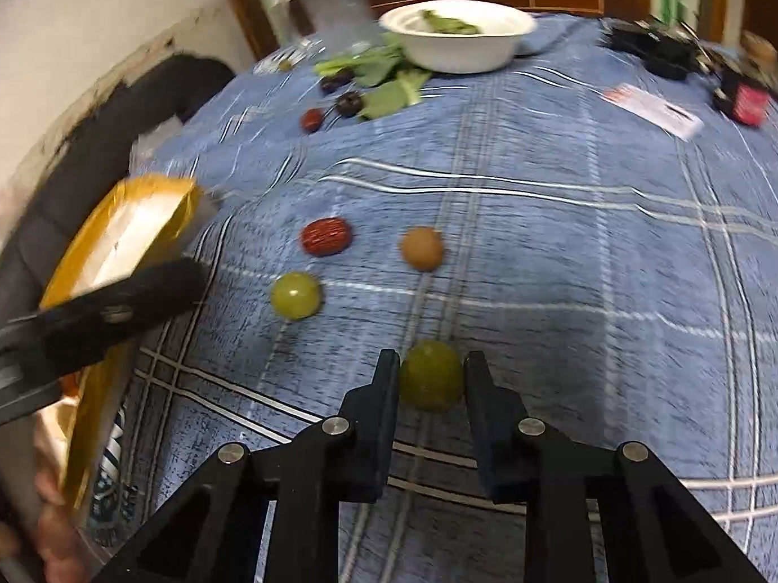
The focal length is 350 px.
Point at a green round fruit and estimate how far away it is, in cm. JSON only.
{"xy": [431, 375], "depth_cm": 11.4}
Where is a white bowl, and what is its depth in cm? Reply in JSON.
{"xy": [503, 25], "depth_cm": 29.1}
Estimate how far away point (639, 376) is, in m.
0.119
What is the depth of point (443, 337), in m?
0.149
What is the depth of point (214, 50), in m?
1.123
